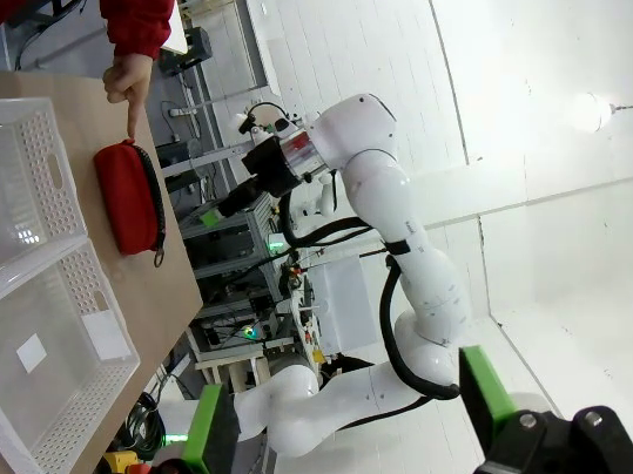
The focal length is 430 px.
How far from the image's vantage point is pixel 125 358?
60.8cm

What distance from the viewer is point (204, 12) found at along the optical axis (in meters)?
3.806

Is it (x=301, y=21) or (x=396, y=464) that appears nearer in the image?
(x=396, y=464)

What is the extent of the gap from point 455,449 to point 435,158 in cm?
290.3

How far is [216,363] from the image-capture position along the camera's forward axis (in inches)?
112.17

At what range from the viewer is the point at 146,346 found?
0.767 metres

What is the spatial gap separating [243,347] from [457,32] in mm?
3683

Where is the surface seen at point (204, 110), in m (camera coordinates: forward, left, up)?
(4.027, 1.111, 1.254)

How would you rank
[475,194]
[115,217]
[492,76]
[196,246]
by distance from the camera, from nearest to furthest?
[115,217] → [196,246] → [492,76] → [475,194]

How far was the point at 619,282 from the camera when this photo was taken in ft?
14.999

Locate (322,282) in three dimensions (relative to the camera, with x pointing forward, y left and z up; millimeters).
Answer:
(2759, -37, -293)

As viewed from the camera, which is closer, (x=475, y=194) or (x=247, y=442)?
(x=247, y=442)

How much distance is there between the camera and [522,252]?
468.3 cm

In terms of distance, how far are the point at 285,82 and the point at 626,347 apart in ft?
14.678

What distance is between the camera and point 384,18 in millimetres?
3941

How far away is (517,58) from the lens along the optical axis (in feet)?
13.079

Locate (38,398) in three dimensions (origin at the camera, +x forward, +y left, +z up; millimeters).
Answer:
(447, 367, -206)

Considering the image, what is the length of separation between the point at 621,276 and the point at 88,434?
6.104 m

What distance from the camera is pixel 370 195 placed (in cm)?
61.2

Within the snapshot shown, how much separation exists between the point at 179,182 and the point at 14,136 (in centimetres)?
219.8

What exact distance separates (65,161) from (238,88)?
3872 mm

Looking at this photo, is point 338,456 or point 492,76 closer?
point 338,456

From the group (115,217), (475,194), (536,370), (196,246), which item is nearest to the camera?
(115,217)
